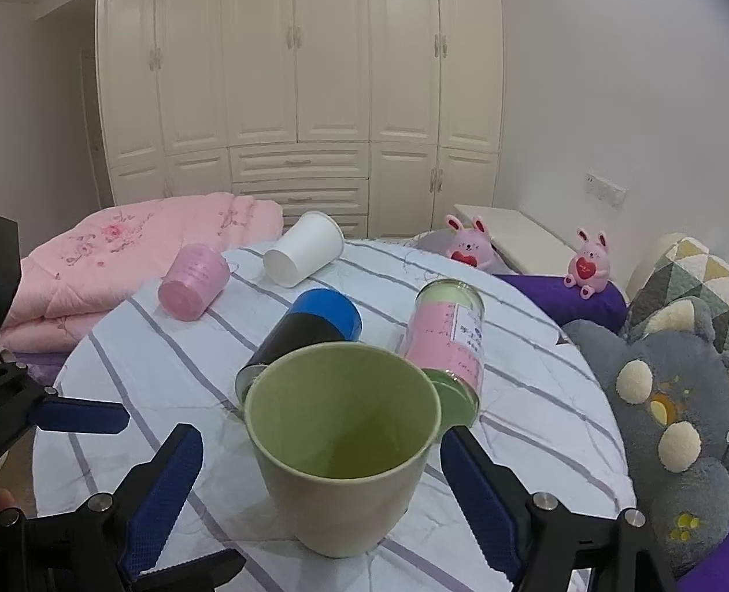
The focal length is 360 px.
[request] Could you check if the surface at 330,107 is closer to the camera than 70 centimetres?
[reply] No
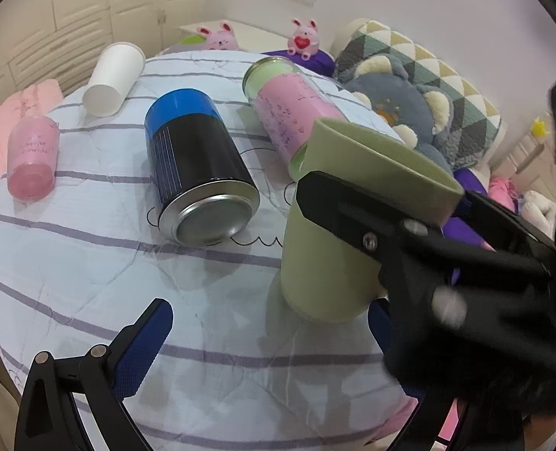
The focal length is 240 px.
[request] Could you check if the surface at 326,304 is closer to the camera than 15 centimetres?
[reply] Yes
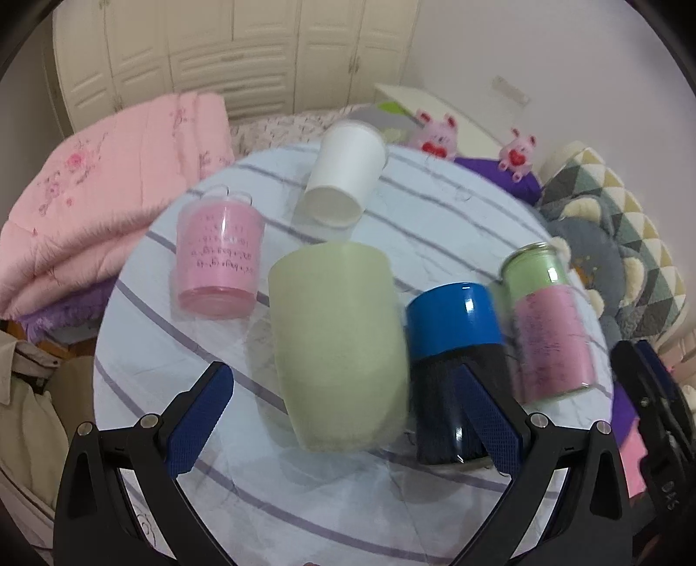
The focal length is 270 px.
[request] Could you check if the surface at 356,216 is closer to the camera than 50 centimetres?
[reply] Yes
